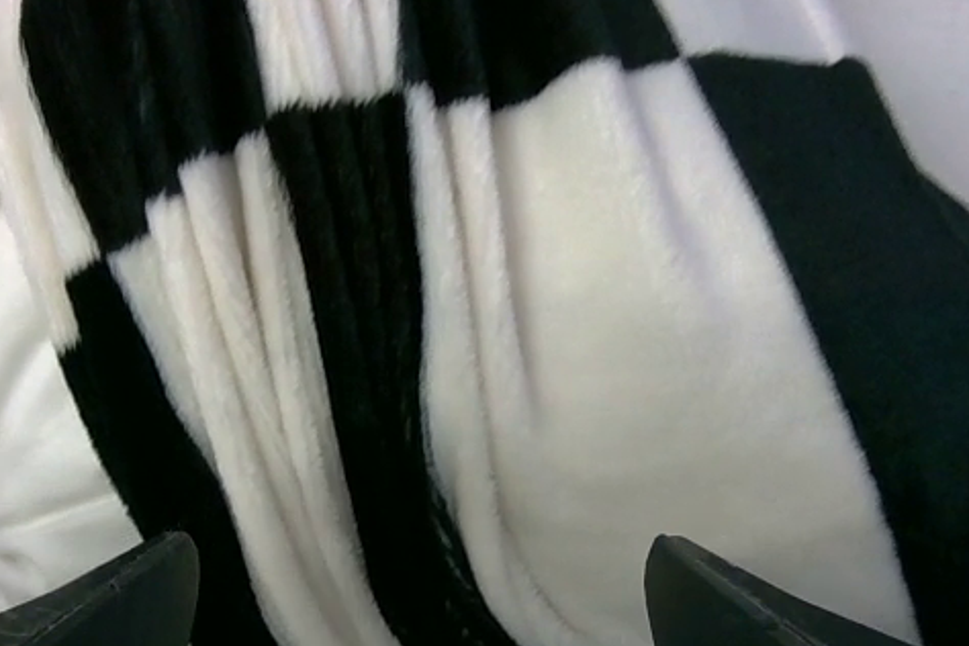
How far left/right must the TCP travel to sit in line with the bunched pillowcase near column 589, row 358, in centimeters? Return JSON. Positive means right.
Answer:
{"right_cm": 3.7}
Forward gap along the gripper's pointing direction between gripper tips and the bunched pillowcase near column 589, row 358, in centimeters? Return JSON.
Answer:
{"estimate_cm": 3.4}
